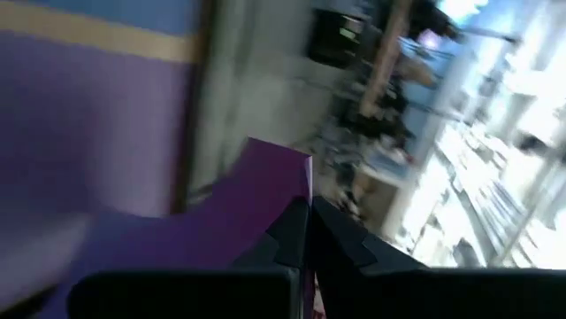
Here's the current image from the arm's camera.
Question: how far away is pixel (451, 199) from the camera in this shot
Answer: 4.42m

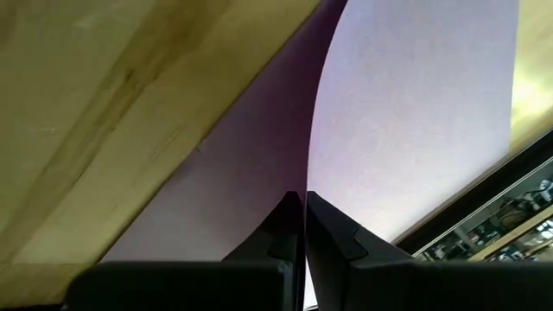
Question: how far away is pixel (28, 86) from the camera in this shot
Answer: 0.07m

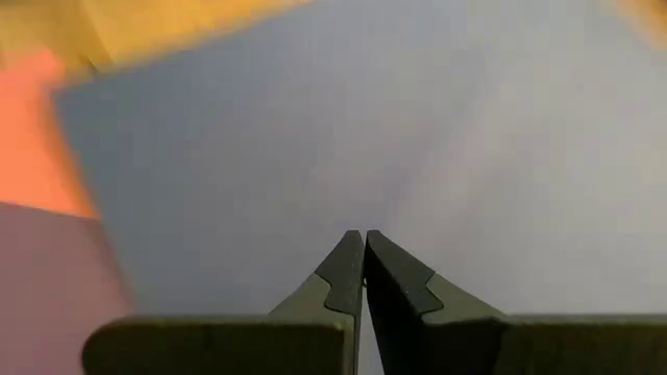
Question: how far away is pixel (181, 267) from the camera in this shot
Answer: 0.15m

